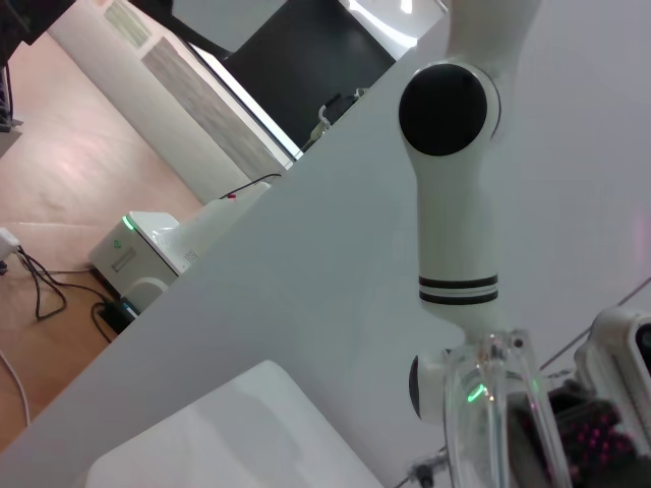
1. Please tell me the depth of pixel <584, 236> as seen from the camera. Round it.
Around 71 cm.
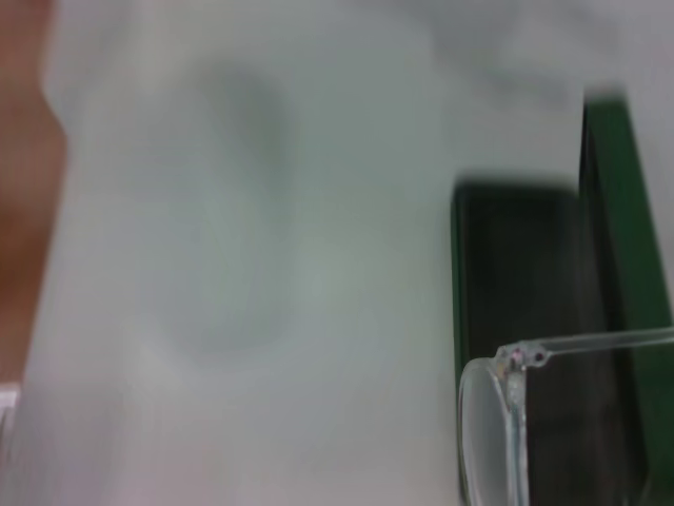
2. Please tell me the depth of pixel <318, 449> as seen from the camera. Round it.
Around 30 cm.
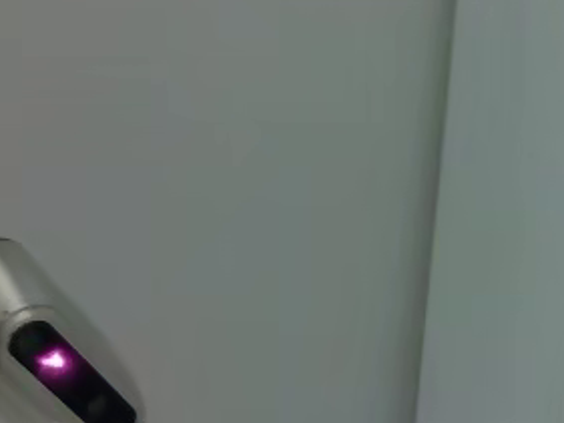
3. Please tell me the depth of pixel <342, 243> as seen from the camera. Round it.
Around 87 cm.
